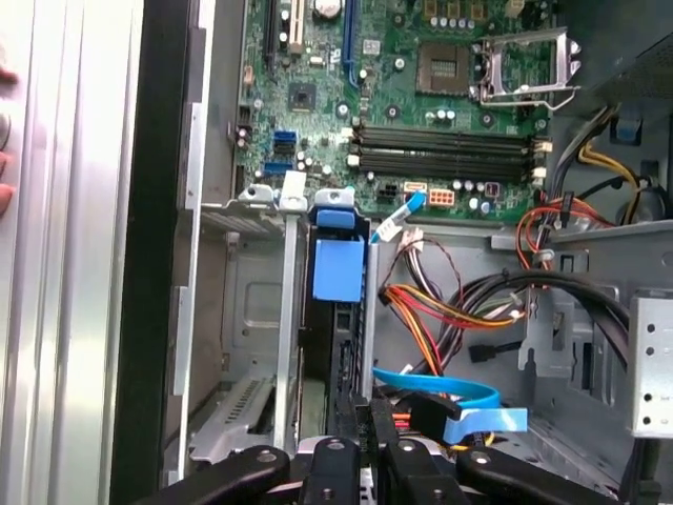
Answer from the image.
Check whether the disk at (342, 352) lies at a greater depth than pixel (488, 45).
nope
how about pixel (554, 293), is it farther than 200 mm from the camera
yep
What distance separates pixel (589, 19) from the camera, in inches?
approximately 11.6 in
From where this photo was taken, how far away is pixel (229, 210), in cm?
approximately 20.1 cm
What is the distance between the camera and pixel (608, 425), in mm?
approximately 245 mm
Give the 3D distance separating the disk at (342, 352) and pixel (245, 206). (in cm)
approximately 8.1 cm
